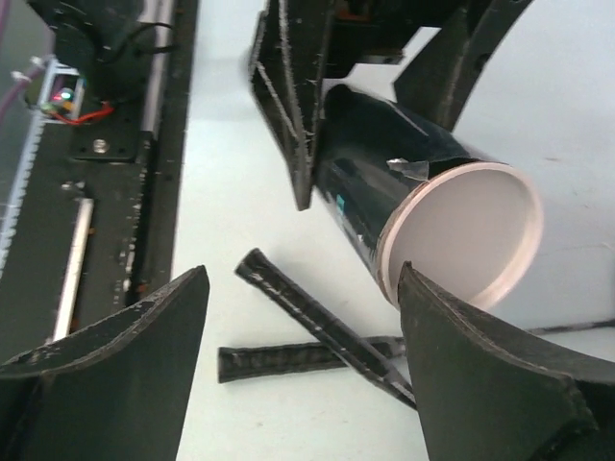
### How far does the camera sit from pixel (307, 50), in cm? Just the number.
17.4

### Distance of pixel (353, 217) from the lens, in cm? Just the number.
16.5

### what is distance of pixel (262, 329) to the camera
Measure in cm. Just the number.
39.1

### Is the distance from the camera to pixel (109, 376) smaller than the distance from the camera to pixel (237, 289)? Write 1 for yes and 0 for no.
1

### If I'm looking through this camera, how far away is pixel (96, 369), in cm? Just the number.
7.0

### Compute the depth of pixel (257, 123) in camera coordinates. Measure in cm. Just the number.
48.0

